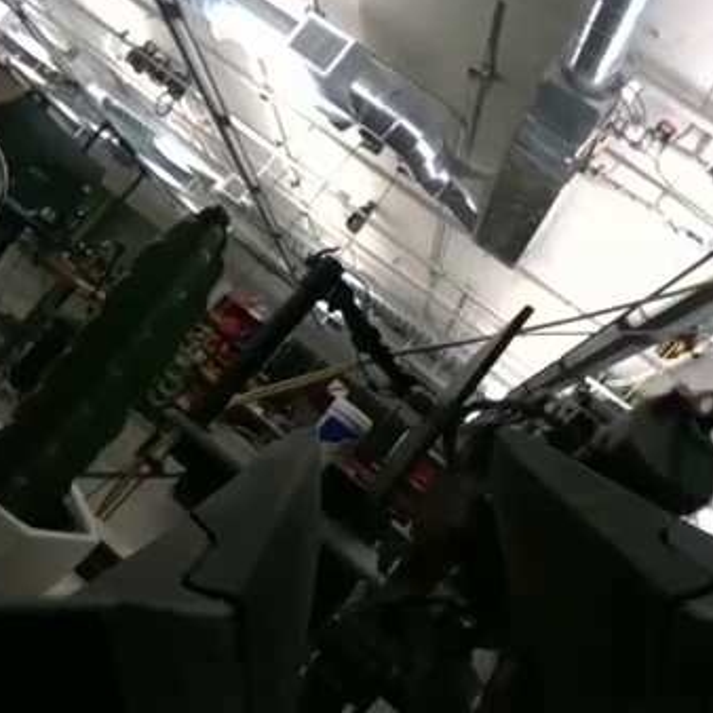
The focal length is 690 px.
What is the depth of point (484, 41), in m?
3.247
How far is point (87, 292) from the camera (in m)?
3.925
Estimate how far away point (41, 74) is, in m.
5.089
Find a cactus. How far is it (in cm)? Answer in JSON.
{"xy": [68, 418], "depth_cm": 43.7}
